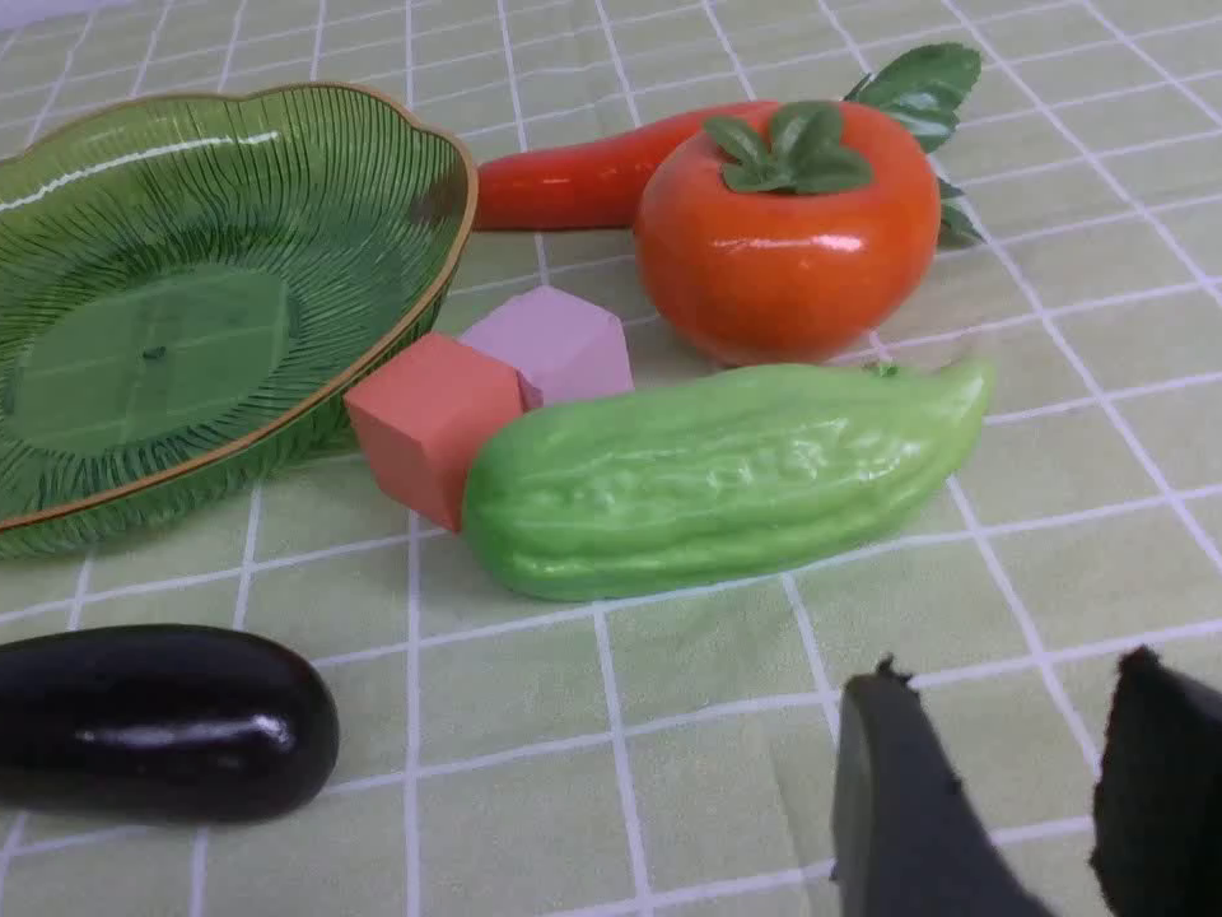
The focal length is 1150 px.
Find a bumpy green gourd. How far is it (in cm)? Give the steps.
Pixel: (728, 475)
Opposite edges: (464, 521), (979, 431)
Apparent size = √((979 − 464)² + (521 − 431)²) = 523 px
True size ≈ 12.1 cm
Depth = focal length × true size / apparent size = 1150 × 12.1 / 523 = 26.6 cm
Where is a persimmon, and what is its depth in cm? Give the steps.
Pixel: (791, 201)
Opposite edges: (635, 240), (939, 225)
Apparent size = √((939 − 635)² + (240 − 225)²) = 304 px
True size ≈ 8.2 cm
Depth = focal length × true size / apparent size = 1150 × 8.2 / 304 = 31.0 cm
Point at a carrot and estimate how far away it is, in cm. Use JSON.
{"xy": [569, 186], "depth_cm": 40.4}
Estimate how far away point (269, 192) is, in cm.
45.0
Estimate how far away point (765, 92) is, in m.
0.462
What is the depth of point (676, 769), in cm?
24.9
